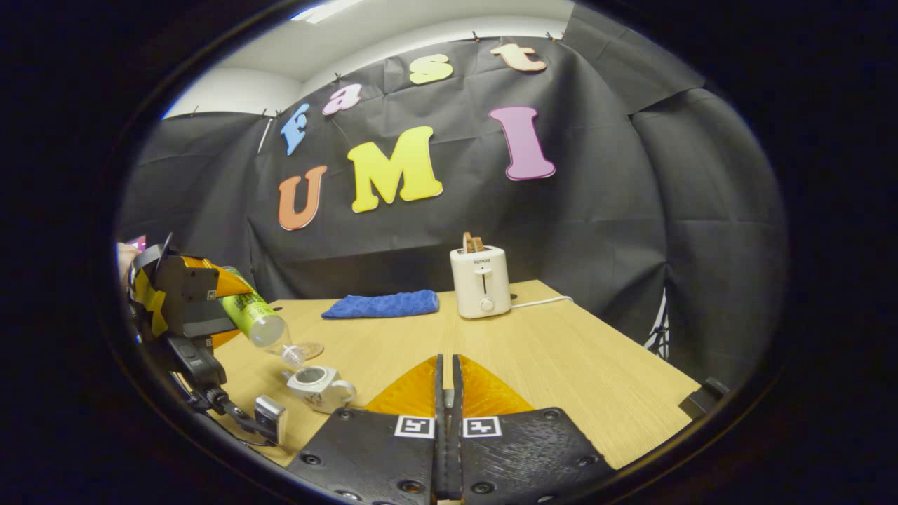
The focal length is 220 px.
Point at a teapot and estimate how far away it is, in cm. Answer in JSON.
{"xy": [318, 386], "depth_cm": 16.8}
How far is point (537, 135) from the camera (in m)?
0.568
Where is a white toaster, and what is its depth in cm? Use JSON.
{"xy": [481, 280], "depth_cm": 47.5}
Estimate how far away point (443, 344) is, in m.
0.381
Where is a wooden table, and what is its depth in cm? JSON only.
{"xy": [575, 351], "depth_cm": 27.0}
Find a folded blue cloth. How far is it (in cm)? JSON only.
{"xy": [382, 306], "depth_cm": 60.0}
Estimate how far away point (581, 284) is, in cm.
63.0
